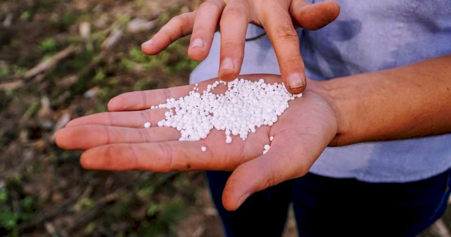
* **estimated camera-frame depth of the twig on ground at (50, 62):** 0.669 meters
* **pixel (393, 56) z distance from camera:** 0.333 meters
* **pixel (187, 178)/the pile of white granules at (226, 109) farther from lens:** pixel (187, 178)
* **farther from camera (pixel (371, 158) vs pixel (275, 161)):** pixel (371, 158)
